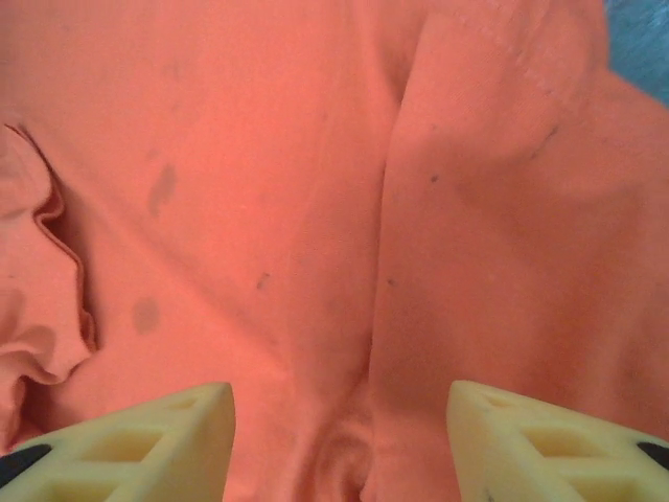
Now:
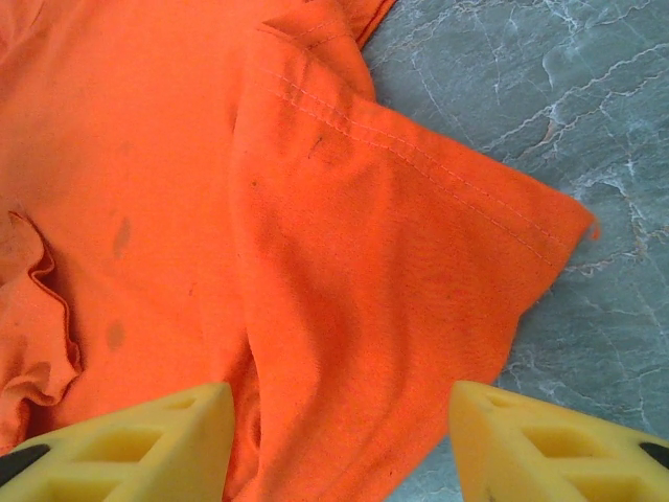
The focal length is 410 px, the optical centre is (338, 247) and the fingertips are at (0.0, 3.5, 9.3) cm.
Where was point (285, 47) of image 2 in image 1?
out of view
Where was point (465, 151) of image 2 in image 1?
out of view
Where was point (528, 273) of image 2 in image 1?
out of view
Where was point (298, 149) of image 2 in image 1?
[520, 138]
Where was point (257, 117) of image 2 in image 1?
[457, 76]
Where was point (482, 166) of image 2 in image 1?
out of view
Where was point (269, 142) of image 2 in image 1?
[474, 119]
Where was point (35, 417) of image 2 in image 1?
[32, 398]
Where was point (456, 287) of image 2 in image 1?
out of view
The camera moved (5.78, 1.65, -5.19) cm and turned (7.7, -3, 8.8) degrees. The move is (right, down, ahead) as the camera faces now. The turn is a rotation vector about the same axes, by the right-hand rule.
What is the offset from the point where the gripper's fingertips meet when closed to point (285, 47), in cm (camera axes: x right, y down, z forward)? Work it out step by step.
In image 1: out of view, so can't triangulate
Depth by eye ~ 14.8 cm
Right of the camera = (x - centre x) * depth / focal length = (285 - 338) * 14.8 / 410 = -1.9 cm
Down from the camera = (y - centre y) * depth / focal length = (47 - 247) * 14.8 / 410 = -7.2 cm
Offset = (right, down, depth) - fingertips = (-1.9, -7.2, 14.8) - (0.0, 3.5, 9.3) = (-1.9, -10.7, 5.5) cm
Is that point where the fingertips would close? no
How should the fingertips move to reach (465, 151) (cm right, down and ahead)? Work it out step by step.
In image 1: out of view, so can't triangulate
Depth by eye ~ 14.1 cm
Right of the camera = (x - centre x) * depth / focal length = (465 - 338) * 14.1 / 410 = 4.4 cm
Down from the camera = (y - centre y) * depth / focal length = (151 - 247) * 14.1 / 410 = -3.3 cm
Offset = (right, down, depth) - fingertips = (4.4, -3.3, 14.1) - (0.0, 3.5, 9.3) = (4.4, -6.8, 4.8) cm
Is that point where the fingertips would close? no
